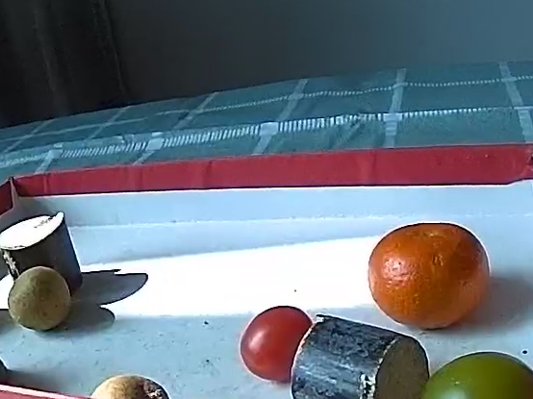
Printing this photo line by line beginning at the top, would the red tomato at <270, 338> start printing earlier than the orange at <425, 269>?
No
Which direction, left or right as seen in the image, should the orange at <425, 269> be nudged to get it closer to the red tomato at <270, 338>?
Left
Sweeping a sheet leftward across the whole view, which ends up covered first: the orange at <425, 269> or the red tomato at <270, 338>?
The orange
